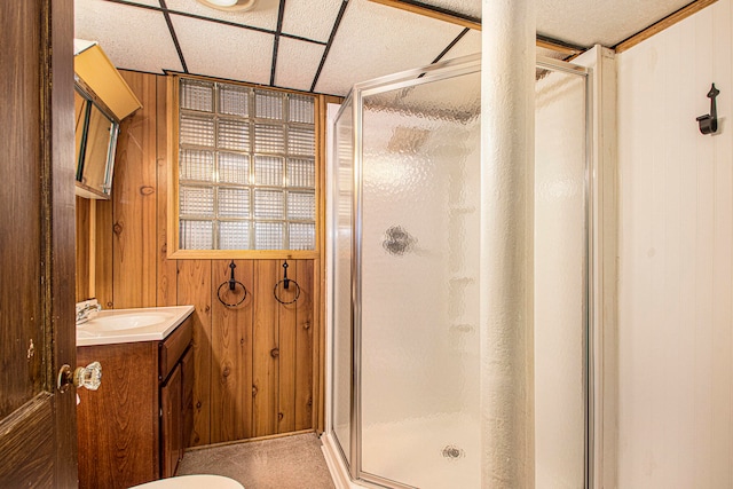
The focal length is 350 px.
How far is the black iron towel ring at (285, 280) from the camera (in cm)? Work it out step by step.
Opposite edges: (288, 264), (275, 300)
Actual size ≈ 24.6 cm
Apparent size = √((288 - 275)² + (300 - 264)²) = 38 px
Distance from the camera = focal length · actual size / apparent size = 350 · 24.6 / 38 = 226.6 cm
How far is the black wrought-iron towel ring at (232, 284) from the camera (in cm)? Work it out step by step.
Opposite edges: (232, 260), (232, 308)
Actual size ≈ 29.3 cm
Apparent size = 308 - 260 = 48 px
Distance from the camera = focal length · actual size / apparent size = 350 · 29.3 / 48 = 213.6 cm
